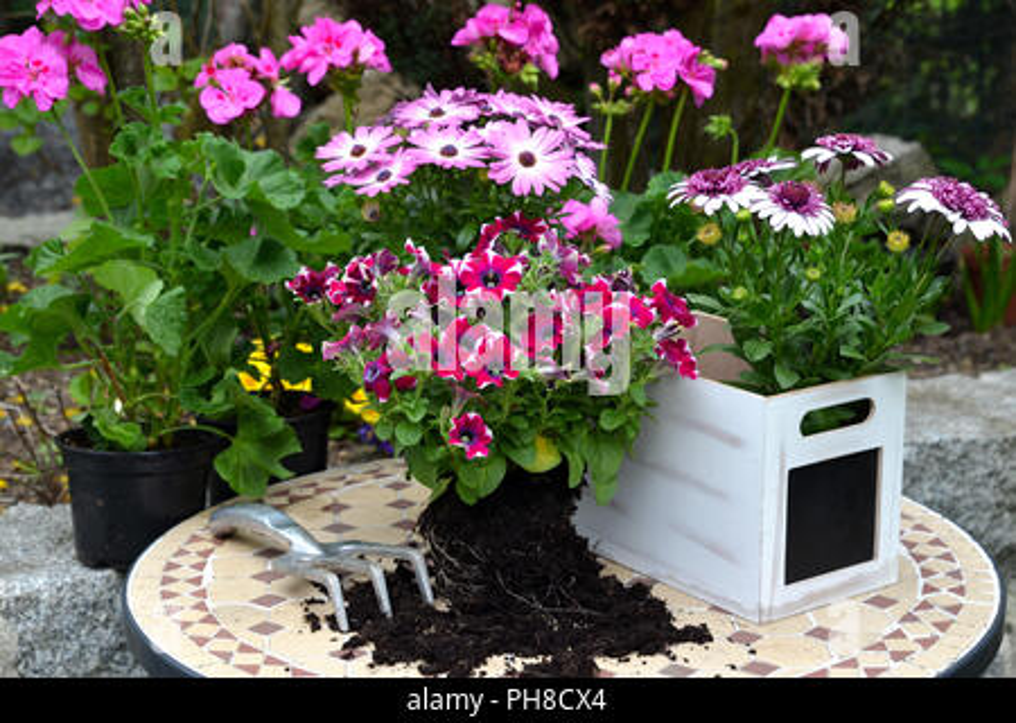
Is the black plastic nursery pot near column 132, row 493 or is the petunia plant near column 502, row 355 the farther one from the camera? The black plastic nursery pot.
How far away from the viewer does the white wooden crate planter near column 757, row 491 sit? Roughly 126.9 cm.
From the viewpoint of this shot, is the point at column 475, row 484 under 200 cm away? Yes.
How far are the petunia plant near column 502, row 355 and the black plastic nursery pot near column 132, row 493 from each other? Roughly 44.4 cm.
